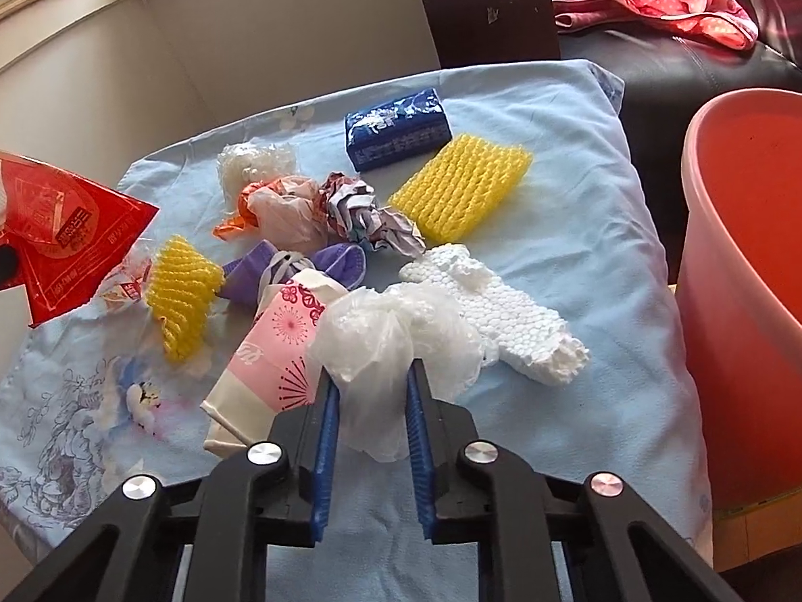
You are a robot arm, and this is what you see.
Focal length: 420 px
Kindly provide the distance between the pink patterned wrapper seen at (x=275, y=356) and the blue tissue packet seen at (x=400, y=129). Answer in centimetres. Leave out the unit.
18.5

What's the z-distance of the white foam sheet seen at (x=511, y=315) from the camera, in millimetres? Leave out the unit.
164

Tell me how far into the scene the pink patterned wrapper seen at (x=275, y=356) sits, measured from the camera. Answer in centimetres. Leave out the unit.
16.0

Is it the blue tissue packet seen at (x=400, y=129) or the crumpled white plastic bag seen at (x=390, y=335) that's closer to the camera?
crumpled white plastic bag

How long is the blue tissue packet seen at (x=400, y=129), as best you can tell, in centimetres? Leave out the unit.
7.4

